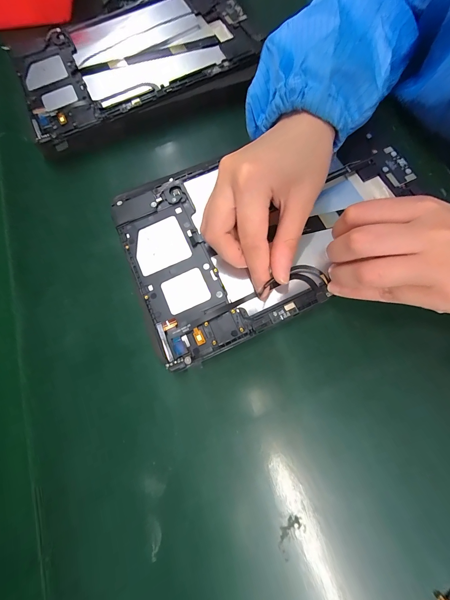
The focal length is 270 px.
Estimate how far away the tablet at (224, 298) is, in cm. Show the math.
Endpoints: (137, 288), (417, 175)
Real size ≈ 25.0 cm
Apparent size = √((417 - 137)² + (288 - 175)²) = 302 px
Distance from the camera = focal length · real size / apparent size = 270 · 25.0 / 302 = 22.4 cm
